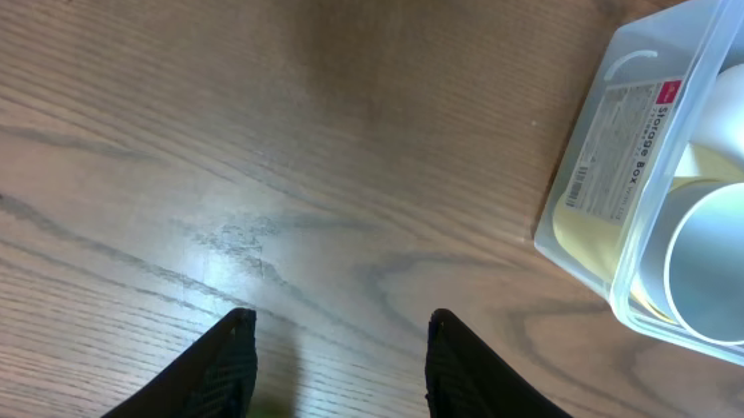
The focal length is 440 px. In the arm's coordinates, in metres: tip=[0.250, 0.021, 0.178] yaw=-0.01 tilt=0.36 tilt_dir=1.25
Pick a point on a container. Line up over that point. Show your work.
Container: pixel (671, 50)
Where the gripper would land: (298, 198)
Offset right in the picture ≈ 0.181 m
Offset up in the picture ≈ 0.086 m
Picture right, in the arm's axes = (cos(yaw), sin(yaw)) = (cos(-0.01), sin(-0.01)) = (1.000, -0.010)
Picture up, in the arm's axes = (-sin(yaw), cos(yaw)) = (0.010, 1.000)
Move = offset right * picture right + offset up * picture up = 0.181 * (1.000, -0.010) + 0.086 * (0.010, 1.000) = (0.182, 0.084) m
New position = tip + move = (0.250, 0.021) + (0.182, 0.084) = (0.432, 0.105) m
Length of the move = sqrt(0.182^2 + 0.084^2) = 0.200 m
Lined up before the move (within 0.02 m)? 0.200 >= 0.02, so no
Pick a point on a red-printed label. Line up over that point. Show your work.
Red-printed label: pixel (671, 86)
Where the gripper would land: (298, 198)
Offset right in the picture ≈ 0.168 m
Offset up in the picture ≈ 0.067 m
Picture right, in the arm's axes = (cos(yaw), sin(yaw)) = (cos(-0.01), sin(-0.01)) = (1.000, -0.010)
Picture up, in the arm's axes = (-sin(yaw), cos(yaw)) = (0.010, 1.000)
Move = offset right * picture right + offset up * picture up = 0.168 * (1.000, -0.010) + 0.067 * (0.010, 1.000) = (0.169, 0.065) m
New position = tip + move = (0.250, 0.021) + (0.169, 0.065) = (0.419, 0.086) m
Length of the move = sqrt(0.169^2 + 0.065^2) = 0.181 m
Lined up before the move (within 0.02 m)? 0.181 >= 0.02, so no
